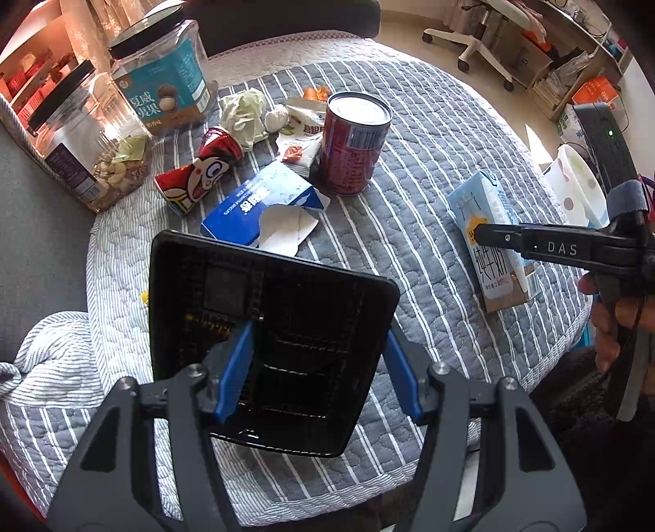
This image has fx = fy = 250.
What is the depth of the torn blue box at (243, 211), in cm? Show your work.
Actual size ≈ 10.0 cm
Edge pixels: (202, 231), (307, 181)
Apparent size = √((307 − 202)² + (231 − 181)²) = 116 px
Distance = focal length × actual size / apparent size = 250 × 10.0 / 116 = 21.6 cm
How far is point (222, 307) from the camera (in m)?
0.126
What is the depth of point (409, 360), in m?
0.083
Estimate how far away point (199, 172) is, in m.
0.191
